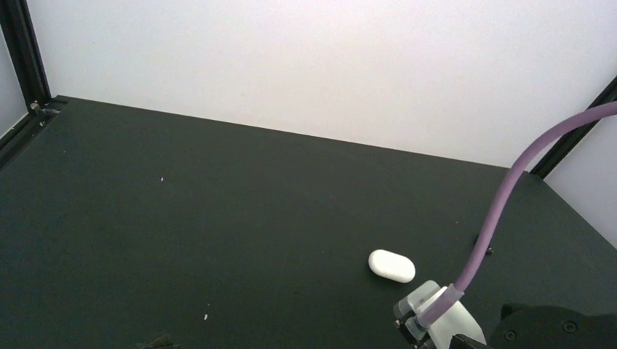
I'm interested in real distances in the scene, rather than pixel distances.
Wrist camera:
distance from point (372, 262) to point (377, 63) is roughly 39.2 centimeters
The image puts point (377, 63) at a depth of 62.2 centimeters.
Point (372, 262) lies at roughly 43.5 centimeters from the camera.
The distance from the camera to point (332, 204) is 53.1 centimeters.
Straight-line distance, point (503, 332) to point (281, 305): 25.4 centimeters.
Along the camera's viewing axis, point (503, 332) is 16.5 centimeters out.
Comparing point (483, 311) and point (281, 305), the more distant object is point (483, 311).
